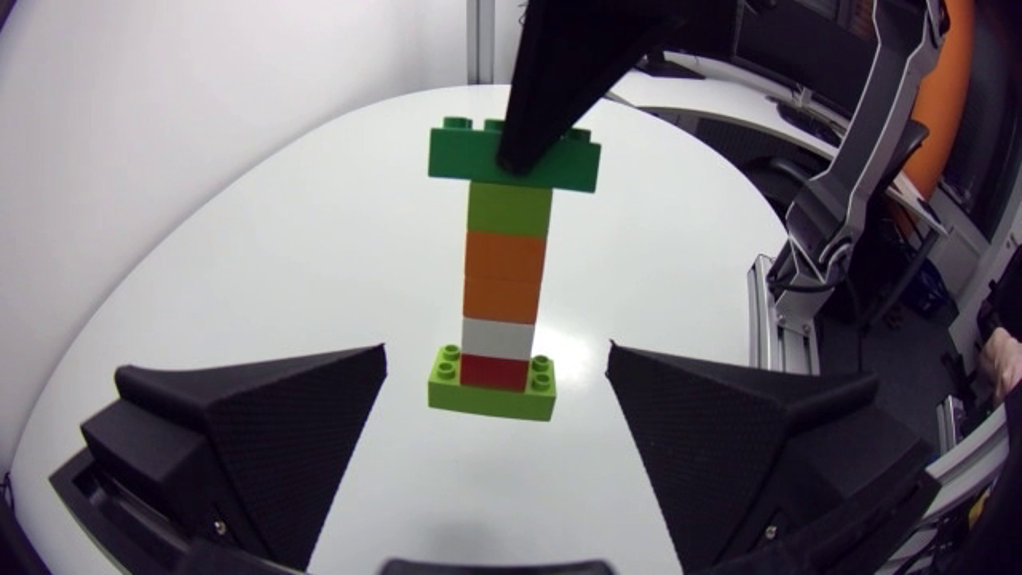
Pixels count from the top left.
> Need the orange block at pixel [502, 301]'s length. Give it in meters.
0.030 m
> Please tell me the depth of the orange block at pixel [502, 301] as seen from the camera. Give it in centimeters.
14.5 cm
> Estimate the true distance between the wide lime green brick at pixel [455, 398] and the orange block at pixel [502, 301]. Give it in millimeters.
57 mm
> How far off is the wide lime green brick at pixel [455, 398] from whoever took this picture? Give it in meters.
0.165 m
